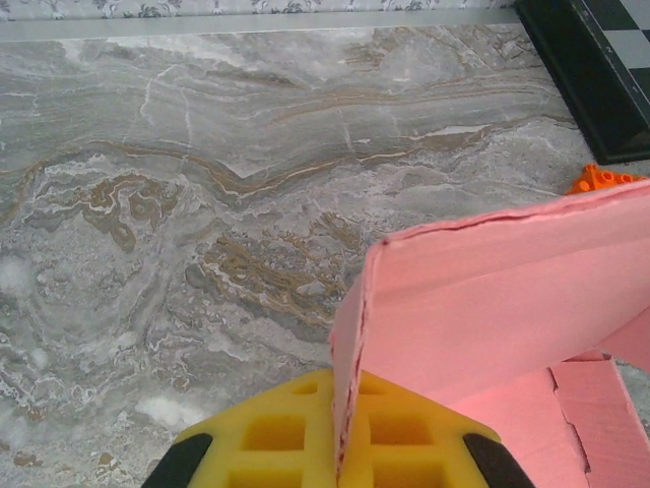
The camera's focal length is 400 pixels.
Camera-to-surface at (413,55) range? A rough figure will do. 32 centimetres
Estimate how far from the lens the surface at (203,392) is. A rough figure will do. 20 centimetres
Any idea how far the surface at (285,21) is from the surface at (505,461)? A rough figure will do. 34 centimetres
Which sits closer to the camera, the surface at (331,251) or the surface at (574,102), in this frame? The surface at (331,251)
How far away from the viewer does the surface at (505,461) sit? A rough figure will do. 6 centimetres
